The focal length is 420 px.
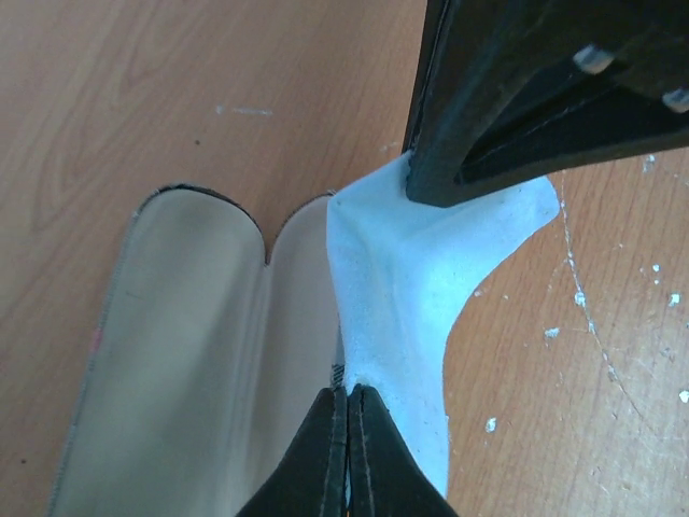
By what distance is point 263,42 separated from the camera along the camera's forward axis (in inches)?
9.96

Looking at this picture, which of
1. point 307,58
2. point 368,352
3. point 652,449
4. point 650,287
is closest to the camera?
point 368,352

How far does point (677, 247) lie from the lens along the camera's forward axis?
7.55 inches

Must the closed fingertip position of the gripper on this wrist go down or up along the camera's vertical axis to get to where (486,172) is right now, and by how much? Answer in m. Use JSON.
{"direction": "up", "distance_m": 0.057}

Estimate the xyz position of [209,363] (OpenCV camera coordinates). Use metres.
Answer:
(-0.056, 0.044, 0.180)

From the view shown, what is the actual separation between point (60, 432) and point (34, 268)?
0.279 ft

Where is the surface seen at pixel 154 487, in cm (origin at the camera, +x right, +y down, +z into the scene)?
(-7.2, 8.7, 16.0)

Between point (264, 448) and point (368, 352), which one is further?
point (264, 448)

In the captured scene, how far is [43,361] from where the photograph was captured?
20.1 centimetres

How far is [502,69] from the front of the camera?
65 millimetres

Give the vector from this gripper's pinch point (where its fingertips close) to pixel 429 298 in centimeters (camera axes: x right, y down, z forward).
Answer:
(2.7, -2.2, 4.3)

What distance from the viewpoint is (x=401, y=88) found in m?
0.233

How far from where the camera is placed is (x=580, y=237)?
0.647 ft

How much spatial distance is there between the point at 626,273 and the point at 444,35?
0.163m

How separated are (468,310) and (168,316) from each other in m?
0.132

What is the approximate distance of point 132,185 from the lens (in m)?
0.228

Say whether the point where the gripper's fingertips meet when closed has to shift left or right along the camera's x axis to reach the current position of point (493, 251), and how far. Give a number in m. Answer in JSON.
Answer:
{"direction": "right", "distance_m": 0.049}

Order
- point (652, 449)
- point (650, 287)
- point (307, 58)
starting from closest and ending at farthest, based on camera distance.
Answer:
point (652, 449)
point (650, 287)
point (307, 58)

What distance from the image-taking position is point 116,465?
15.4 centimetres

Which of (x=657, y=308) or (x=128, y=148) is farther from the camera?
(x=128, y=148)

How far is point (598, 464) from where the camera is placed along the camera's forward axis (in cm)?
16.6

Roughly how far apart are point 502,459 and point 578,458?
30 millimetres

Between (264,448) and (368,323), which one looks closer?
(368,323)

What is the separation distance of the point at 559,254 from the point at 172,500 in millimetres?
196

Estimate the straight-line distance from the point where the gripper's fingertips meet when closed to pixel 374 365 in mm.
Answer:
13

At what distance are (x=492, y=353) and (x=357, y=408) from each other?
121mm

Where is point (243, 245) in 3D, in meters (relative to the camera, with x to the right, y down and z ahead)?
(-0.045, -0.007, 0.194)
